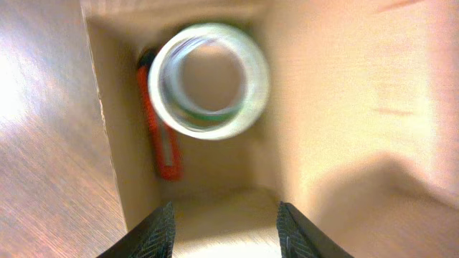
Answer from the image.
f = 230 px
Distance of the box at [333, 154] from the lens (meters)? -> 0.197 m
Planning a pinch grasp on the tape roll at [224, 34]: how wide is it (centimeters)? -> 10.1 cm
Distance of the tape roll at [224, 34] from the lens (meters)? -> 0.193 m
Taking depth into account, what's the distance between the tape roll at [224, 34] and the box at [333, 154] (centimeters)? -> 13.7 cm
